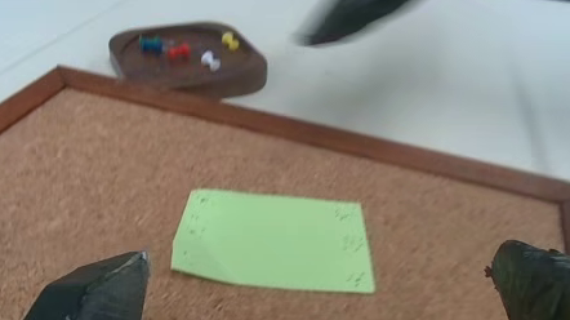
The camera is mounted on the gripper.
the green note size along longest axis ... 0.08 meters
